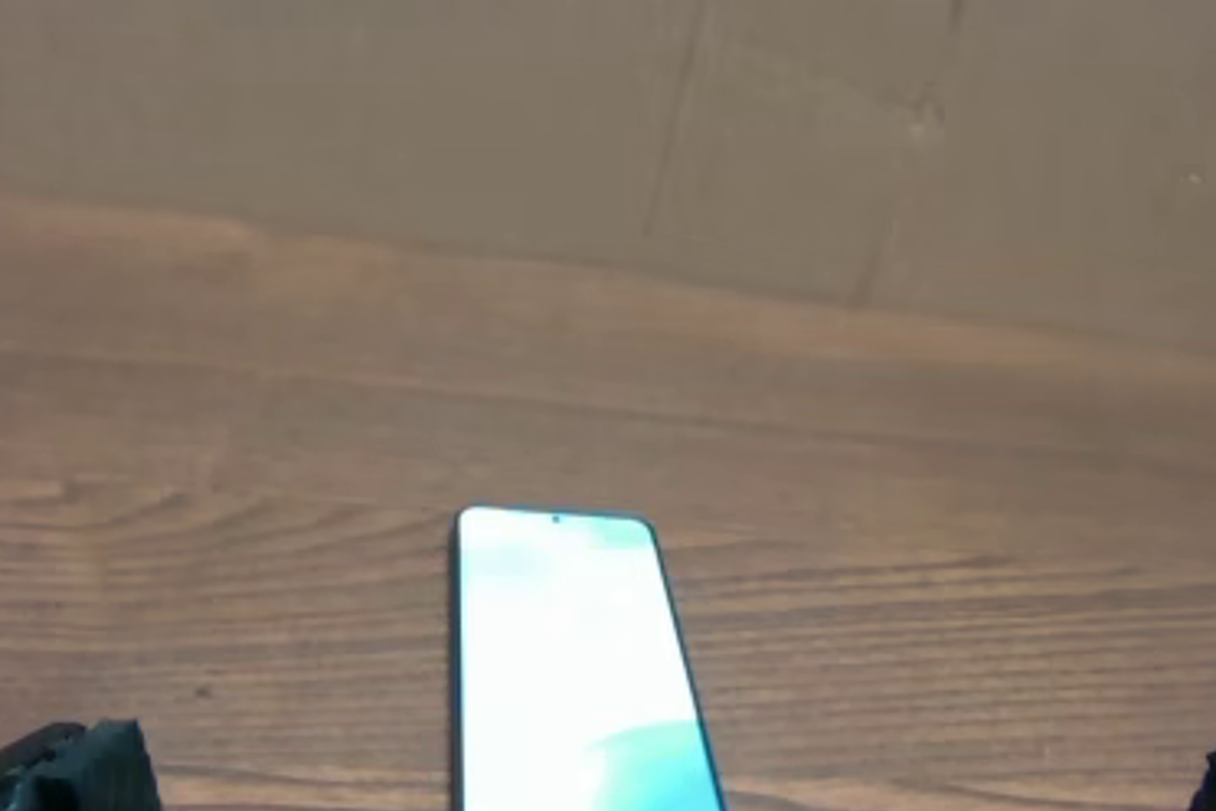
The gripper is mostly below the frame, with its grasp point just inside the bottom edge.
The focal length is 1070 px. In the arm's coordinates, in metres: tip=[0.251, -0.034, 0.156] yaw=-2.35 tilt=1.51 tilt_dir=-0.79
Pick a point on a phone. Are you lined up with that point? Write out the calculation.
Phone: pixel (590, 799)
Going straight down, the gripper lands: below the image
Gap right in the image ≈ 0.025 m
Gap up in the image ≈ 0.133 m
Image right, in the arm's axes = (cos(yaw), sin(yaw)) = (cos(-2.35), sin(-2.35)) = (-0.703, -0.711)
Image up, in the arm's axes = (-sin(yaw), cos(yaw)) = (0.711, -0.703)
Move = gap right × image right + gap up × image up = 0.025 × (-0.703, -0.711) + 0.133 × (0.711, -0.703) = (0.077, -0.111) m
New position = tip + move = (0.251, -0.034) + (0.077, -0.111) = (0.328, -0.145) m
Length of the move = √(0.077² + (-0.111)²) = 0.135 m
Lined up (within 0.02 m)? 0.135 ≥ 0.02, so no
